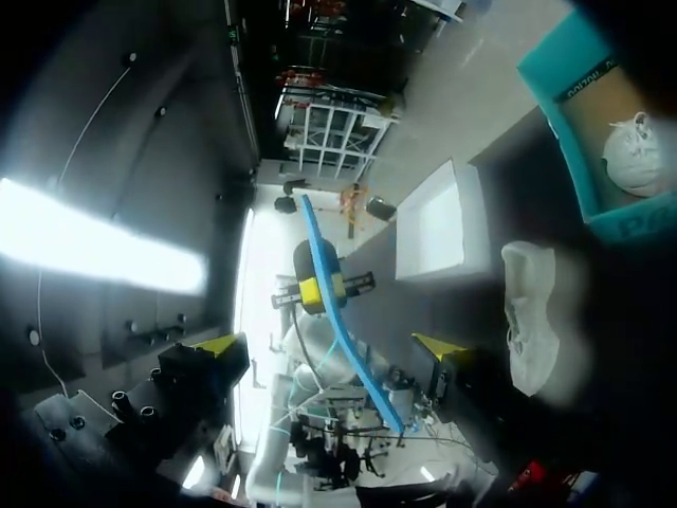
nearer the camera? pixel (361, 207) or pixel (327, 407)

pixel (327, 407)

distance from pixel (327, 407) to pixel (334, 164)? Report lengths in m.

approx. 5.11 metres

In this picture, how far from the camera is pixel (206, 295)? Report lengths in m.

approx. 4.45 metres

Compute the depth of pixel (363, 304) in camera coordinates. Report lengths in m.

approx. 1.49 metres

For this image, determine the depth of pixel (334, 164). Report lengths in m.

approx. 5.27 metres

